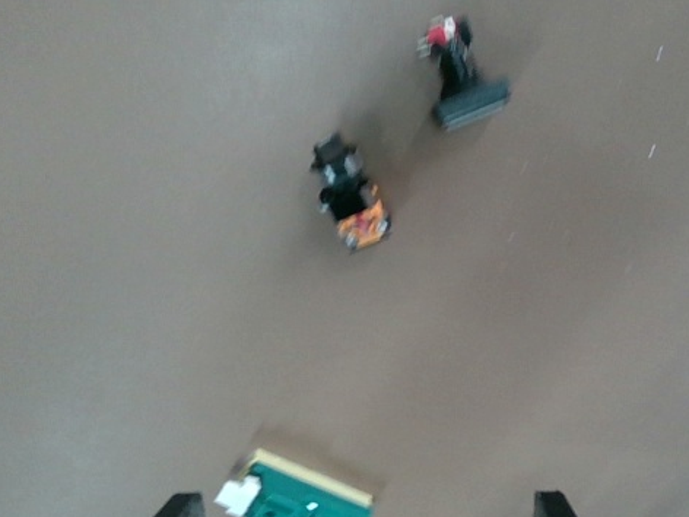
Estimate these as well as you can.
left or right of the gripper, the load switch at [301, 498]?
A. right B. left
B.
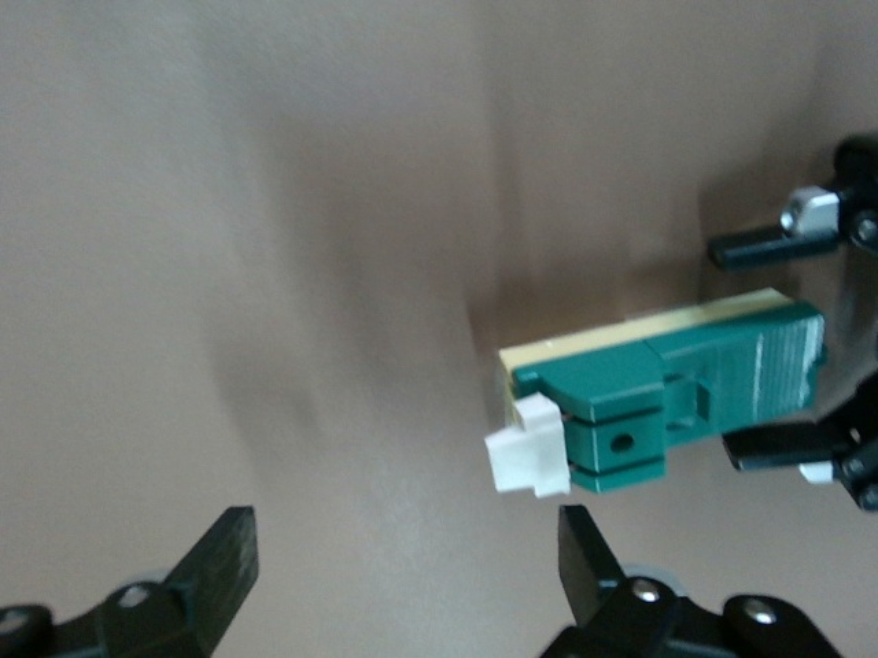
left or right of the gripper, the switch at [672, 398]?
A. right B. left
A.
